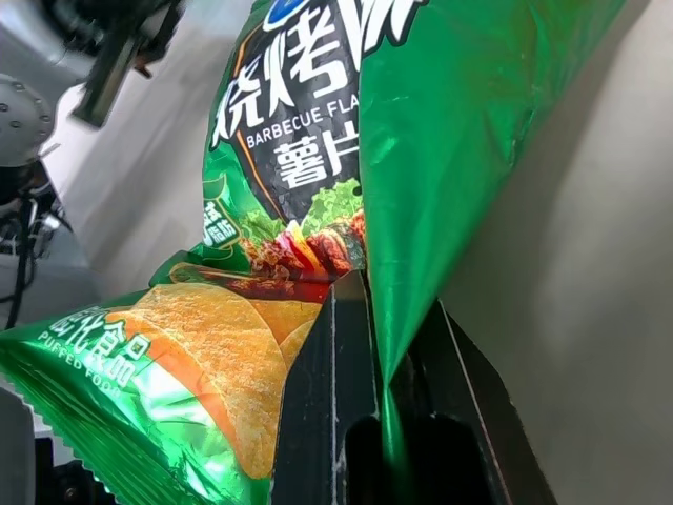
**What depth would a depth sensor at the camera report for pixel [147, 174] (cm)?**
About 28.1 centimetres.

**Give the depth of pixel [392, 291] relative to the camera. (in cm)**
About 6.5 centimetres from the camera.

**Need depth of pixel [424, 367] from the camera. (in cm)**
The camera is 6.2 centimetres from pixel [424, 367].

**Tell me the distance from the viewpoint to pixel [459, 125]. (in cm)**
7.4 centimetres.

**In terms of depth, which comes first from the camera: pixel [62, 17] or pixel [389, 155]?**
Pixel [389, 155] is nearer.

